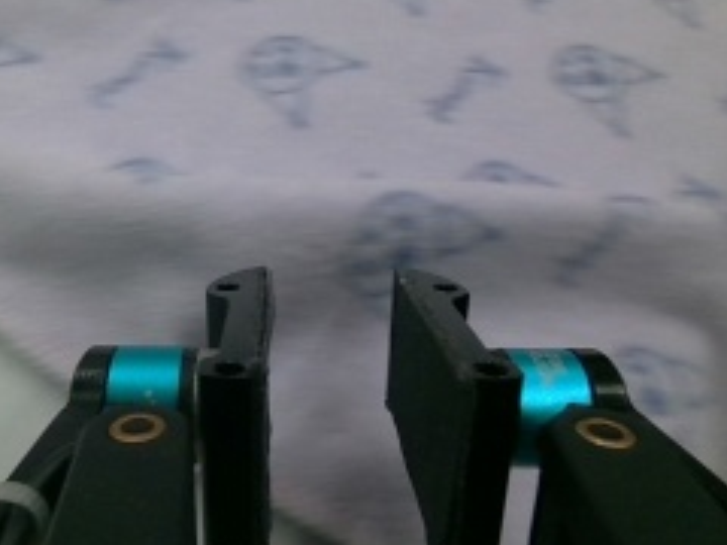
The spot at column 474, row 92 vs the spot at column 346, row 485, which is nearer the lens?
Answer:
the spot at column 346, row 485
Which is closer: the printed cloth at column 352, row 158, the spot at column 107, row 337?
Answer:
the spot at column 107, row 337
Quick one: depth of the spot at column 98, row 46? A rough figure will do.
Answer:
157 mm
